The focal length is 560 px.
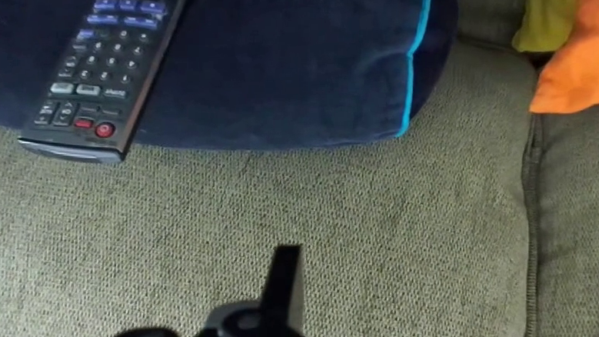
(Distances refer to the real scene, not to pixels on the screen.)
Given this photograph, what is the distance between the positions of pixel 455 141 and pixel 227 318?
38.3cm

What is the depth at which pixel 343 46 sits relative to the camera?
1.108ft

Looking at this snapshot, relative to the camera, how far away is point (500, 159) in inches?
18.89

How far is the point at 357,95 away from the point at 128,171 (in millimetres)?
190

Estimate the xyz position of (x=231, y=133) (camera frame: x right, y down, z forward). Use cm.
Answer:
(-4.4, -2.3, 38.0)

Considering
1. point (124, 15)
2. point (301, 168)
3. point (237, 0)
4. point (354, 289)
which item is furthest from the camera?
point (301, 168)

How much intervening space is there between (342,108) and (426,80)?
0.212 ft

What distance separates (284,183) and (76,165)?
158mm

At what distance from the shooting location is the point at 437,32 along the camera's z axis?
35.9cm

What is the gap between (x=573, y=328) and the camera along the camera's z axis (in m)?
0.42

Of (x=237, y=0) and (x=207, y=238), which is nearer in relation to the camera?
(x=237, y=0)

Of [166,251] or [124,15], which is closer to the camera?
[124,15]

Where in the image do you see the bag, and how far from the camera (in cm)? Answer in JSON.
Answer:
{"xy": [293, 64], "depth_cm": 34.4}

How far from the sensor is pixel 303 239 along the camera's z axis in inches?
16.04

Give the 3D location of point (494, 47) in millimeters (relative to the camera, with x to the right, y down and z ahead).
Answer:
(201, -125, 572)

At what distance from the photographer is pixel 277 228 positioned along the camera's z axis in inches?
16.17

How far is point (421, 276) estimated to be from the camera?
0.41 m

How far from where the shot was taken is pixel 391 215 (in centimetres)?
42.2
